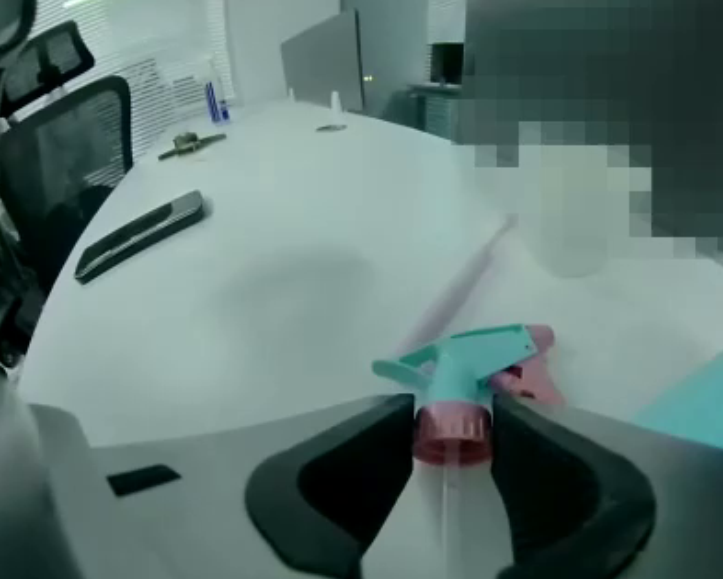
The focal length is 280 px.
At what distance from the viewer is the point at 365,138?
46.0cm

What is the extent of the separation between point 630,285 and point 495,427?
0.154 m

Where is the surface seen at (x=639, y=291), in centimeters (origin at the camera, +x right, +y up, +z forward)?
(18.8, -0.7, 12.9)

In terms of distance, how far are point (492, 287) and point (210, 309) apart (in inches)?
7.74

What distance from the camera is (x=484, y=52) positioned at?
0.242 metres

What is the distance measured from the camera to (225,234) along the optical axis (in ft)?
0.911

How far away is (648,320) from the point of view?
0.114 meters

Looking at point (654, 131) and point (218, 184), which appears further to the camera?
point (218, 184)

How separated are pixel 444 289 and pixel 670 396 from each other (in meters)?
0.147

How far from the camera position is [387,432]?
0.303 feet

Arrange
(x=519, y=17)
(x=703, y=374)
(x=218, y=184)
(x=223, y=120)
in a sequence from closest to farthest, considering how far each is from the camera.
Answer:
(x=703, y=374) < (x=519, y=17) < (x=218, y=184) < (x=223, y=120)

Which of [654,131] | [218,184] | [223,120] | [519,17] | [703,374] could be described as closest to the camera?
[703,374]

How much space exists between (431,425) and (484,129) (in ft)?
1.185

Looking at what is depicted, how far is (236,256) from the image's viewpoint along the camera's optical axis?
24.6 centimetres

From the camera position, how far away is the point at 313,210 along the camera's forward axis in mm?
282

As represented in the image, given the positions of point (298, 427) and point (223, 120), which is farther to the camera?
point (223, 120)

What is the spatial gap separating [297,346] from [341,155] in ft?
1.088

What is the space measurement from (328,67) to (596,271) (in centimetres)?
83.6

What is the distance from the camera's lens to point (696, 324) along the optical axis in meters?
0.097

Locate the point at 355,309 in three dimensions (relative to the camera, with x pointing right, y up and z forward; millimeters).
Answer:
(-4, -13, 178)

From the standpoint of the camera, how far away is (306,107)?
33.59 inches

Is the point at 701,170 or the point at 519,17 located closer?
the point at 701,170

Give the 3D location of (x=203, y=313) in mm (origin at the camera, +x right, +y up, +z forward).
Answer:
(-114, -18, 202)
